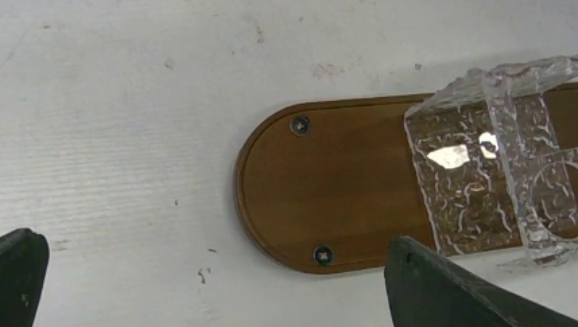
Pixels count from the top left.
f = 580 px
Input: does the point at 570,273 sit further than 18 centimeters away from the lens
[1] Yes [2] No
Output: 1
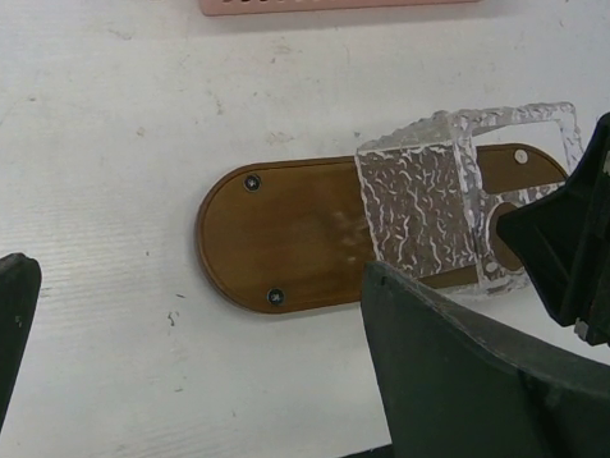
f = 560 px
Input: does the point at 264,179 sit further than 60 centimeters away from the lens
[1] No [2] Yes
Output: 1
